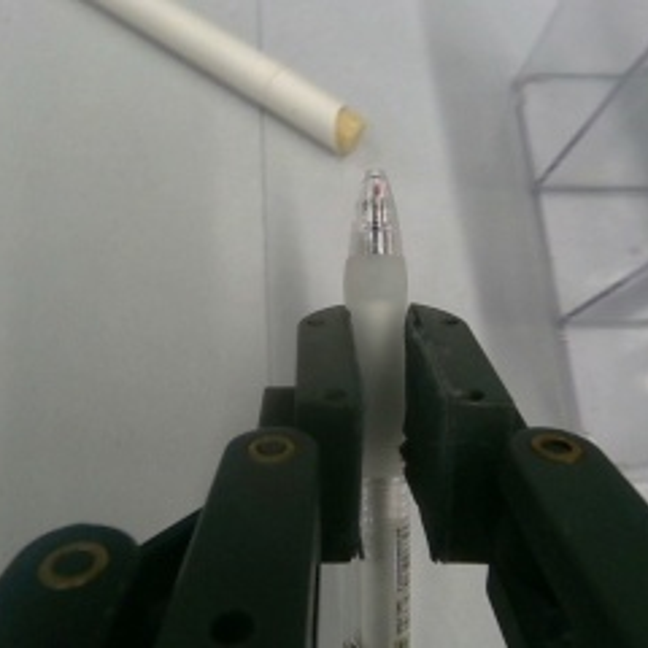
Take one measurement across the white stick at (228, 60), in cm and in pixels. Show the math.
Physical size ≈ 1.2 cm
Opposite edges: (218, 78), (241, 41)
Apparent size = √((241 − 218)² + (78 − 41)²) = 44 px
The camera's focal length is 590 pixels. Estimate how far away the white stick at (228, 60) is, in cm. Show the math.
Depth = focal length × physical size / apparent size = 590 × 1.2 / 44 = 16.1 cm
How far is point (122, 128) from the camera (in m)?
0.17
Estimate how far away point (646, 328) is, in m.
0.16
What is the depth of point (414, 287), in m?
0.16
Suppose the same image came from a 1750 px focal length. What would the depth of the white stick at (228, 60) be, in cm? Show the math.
Depth = focal length × physical size / apparent size = 1750 × 1.2 / 44 = 47.7 cm
